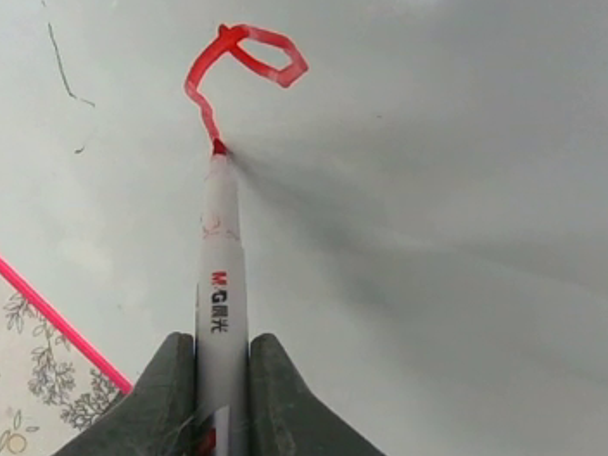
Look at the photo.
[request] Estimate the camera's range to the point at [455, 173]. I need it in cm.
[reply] 16.4
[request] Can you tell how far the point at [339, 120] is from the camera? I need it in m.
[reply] 0.167
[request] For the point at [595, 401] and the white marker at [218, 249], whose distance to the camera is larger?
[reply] point at [595, 401]
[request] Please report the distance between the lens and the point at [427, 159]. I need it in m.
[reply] 0.164
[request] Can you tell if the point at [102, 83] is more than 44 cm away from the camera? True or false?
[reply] False
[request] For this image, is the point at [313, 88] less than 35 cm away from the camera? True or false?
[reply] True
